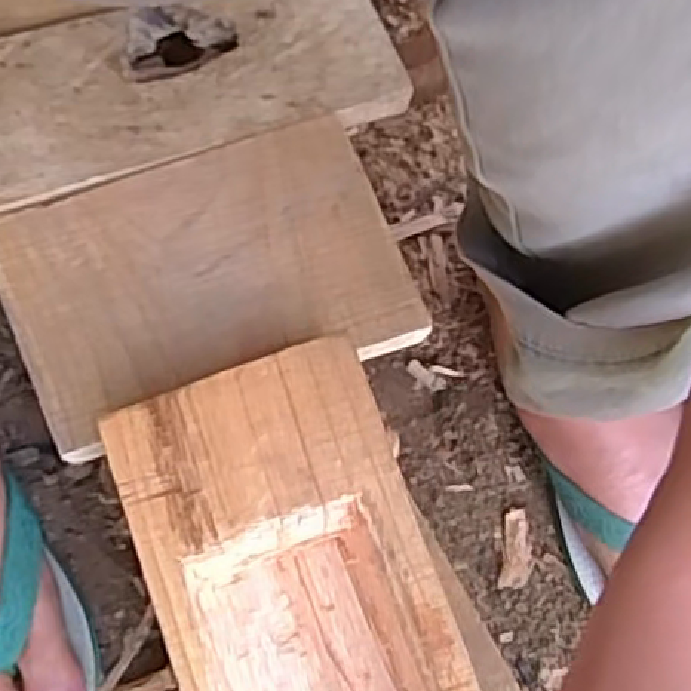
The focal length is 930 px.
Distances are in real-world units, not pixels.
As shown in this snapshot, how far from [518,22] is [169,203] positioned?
1.084 ft

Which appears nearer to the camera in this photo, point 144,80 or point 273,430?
point 273,430

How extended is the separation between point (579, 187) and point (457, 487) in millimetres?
311

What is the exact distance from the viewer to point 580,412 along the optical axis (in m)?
0.371

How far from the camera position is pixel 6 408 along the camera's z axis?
1.753ft

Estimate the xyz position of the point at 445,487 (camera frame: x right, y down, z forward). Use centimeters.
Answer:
(5.9, 8.3, 53.6)

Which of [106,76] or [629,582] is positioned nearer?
[629,582]

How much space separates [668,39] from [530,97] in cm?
4.2

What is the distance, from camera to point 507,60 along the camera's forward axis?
20.2 cm

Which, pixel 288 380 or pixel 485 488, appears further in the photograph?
pixel 485 488

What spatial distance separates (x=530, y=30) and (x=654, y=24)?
0.027 metres

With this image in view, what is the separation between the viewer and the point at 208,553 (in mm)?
407

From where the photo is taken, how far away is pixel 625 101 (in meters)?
0.195

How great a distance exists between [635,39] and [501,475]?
1.243 ft

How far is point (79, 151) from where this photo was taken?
0.501 metres

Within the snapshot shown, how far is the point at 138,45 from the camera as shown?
542 mm

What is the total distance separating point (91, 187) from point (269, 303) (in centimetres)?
10.6

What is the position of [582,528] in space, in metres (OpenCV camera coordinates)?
(0.130, 0.101, 0.493)

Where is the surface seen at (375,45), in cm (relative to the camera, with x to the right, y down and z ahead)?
(1.9, -16.8, 54.5)

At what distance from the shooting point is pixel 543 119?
0.709ft

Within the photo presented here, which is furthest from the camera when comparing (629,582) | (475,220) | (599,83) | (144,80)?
(144,80)

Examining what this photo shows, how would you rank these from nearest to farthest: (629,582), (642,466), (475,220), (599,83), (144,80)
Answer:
(599,83) < (629,582) < (475,220) < (642,466) < (144,80)

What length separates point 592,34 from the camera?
0.179 m
